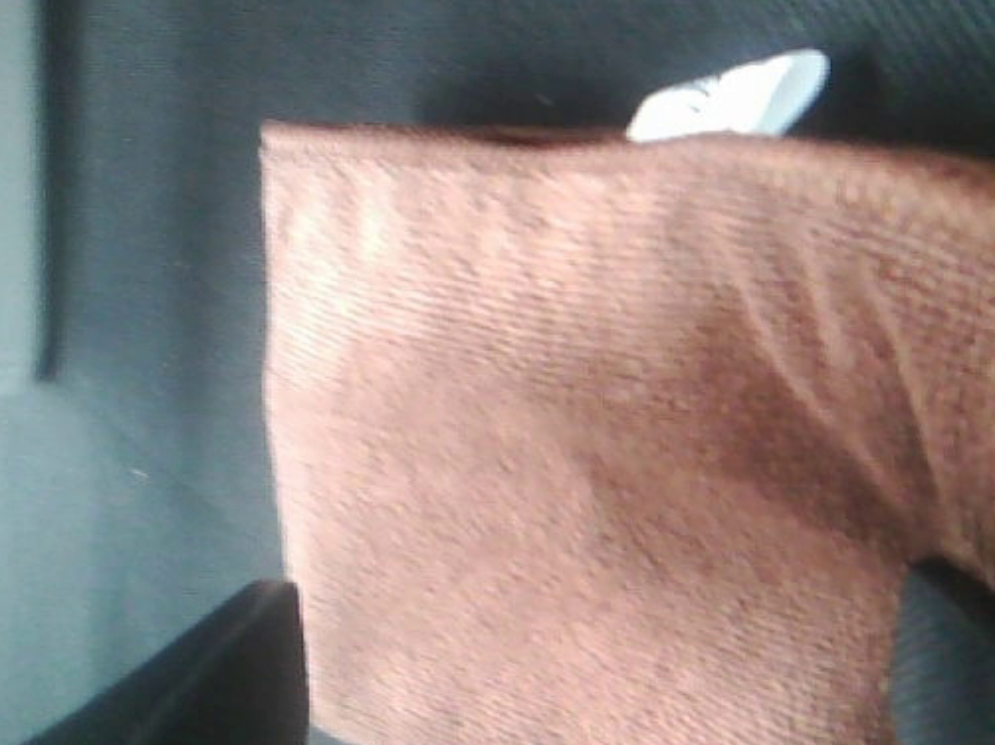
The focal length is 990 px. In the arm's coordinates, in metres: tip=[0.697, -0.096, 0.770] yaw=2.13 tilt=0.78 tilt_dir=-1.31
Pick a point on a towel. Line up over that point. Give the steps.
Towel: pixel (627, 413)
Spot straight below the gripper: (718, 592)
Gap right in the image ≈ -0.015 m
Gap up in the image ≈ 0.025 m
Image right, in the arm's axes = (cos(yaw), sin(yaw)) = (cos(2.13), sin(2.13)) = (-0.531, 0.848)
Image up, in the arm's axes = (-sin(yaw), cos(yaw)) = (-0.848, -0.531)
Move = gap right * image right + gap up * image up = -0.015 * (-0.531, 0.848) + 0.025 * (-0.848, -0.531) = (-0.013, -0.026) m
New position = tip + move = (0.697, -0.096) + (-0.013, -0.026) = (0.684, -0.122) m
Length of the move = sqrt((-0.013)^2 + (-0.026)^2) = 0.029 m
Lined up to begin with (within 0.02 m)? 0.029 >= 0.02, so no
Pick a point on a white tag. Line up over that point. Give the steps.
White tag: pixel (760, 96)
Spot straight below the gripper: (718, 592)
Gap right in the image ≈ 0.003 m
Gap up in the image ≈ 0.068 m
Image right, in the arm's axes = (cos(yaw), sin(yaw)) = (cos(2.13), sin(2.13)) = (-0.531, 0.848)
Image up, in the arm's axes = (-sin(yaw), cos(yaw)) = (-0.848, -0.531)
Move = gap right * image right + gap up * image up = 0.003 * (-0.531, 0.848) + 0.068 * (-0.848, -0.531) = (-0.059, -0.034) m
New position = tip + move = (0.697, -0.096) + (-0.059, -0.034) = (0.638, -0.130) m
Length of the move = sqrt((-0.059)^2 + (-0.034)^2) = 0.068 m
Lined up to begin with (within 0.02 m)? 0.068 >= 0.02, so no
